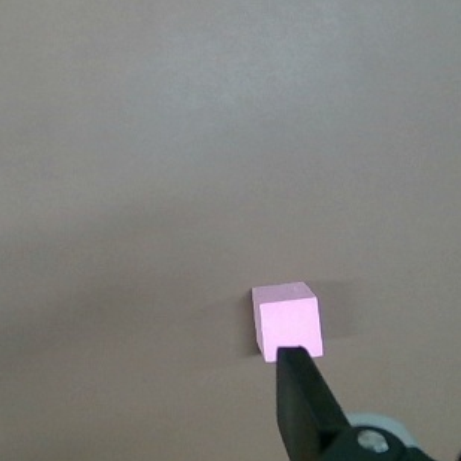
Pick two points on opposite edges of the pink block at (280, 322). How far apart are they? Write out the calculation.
True size ~ 6.7 cm
Edges: (255, 325), (319, 318)
Apparent size = sqrt((319 - 255)**2 + (325 - 318)**2) = 64 px
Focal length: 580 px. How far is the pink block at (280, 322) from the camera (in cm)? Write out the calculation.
Distance = focal length * true size / apparent size = 580 * 6.7 / 64 = 60.7 cm
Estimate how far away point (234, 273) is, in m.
0.650
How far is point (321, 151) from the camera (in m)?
0.641
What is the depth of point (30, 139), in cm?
65.3
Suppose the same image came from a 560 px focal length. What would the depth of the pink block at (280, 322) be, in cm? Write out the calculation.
Distance = focal length * true size / apparent size = 560 * 6.7 / 64 = 58.6 cm
